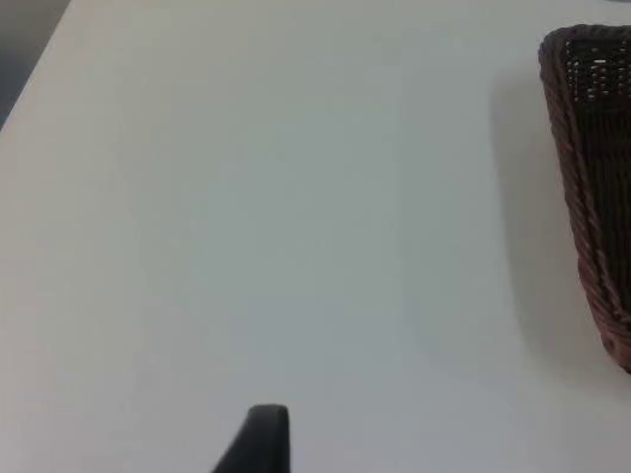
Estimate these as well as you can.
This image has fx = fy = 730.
Looking at this photo, what's the depth of pixel column 627, row 91? In centimetres, please.
Answer:
59.3 cm
What's the range from the camera to pixel column 546, row 389? In centimetres, please.
Answer:
43.8 cm
Find the distance between pixel column 573, row 414 and the camera. In centimetres, please.
Answer:
42.7 cm
Has pixel column 554, row 469 got more than 30 cm of space between it and the camera? Write 1 for yes and 0 for no.
Answer:
1
Could you estimate how far pixel column 599, row 421 is from the camera? In centimetres, please.
Answer:
42.4 cm
Compute the depth difference, pixel column 470, row 231 minus pixel column 609, row 460. In centimetres, please.
Answer:
11.5 cm
how far apart pixel column 573, row 414 and pixel column 609, row 460
In centimetres, please.
Answer:
3.1 cm
